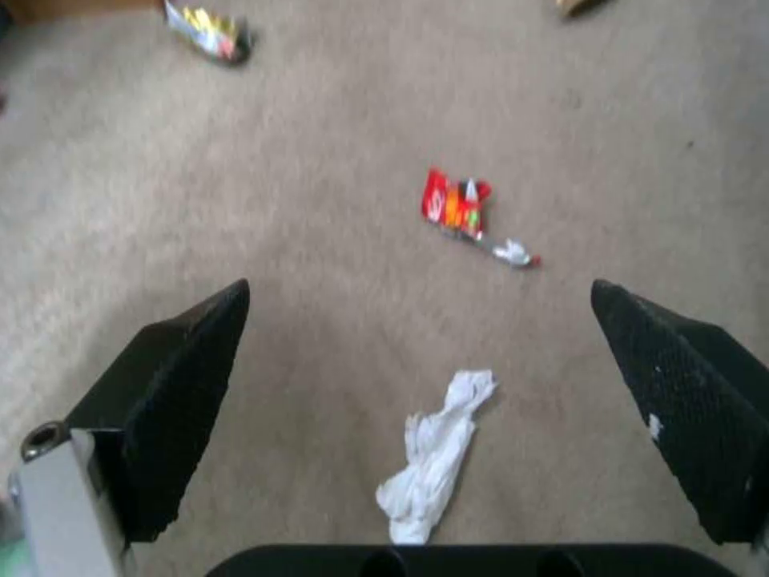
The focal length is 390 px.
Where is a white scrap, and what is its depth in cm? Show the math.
Position in the image: (432, 457)
Edge pixels: (404, 440), (461, 464)
Span in the image = √((461 - 404)² + (464 - 440)²) = 62 px
True span ≈ 4.1 cm
Distance from the camera = focal length · true span / span in the image = 390 · 4.1 / 62 = 25.8 cm
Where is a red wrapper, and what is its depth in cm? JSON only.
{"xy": [459, 210], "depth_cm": 33.7}
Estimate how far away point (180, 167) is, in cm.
47.0
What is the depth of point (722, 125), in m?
0.317
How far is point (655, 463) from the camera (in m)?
0.232
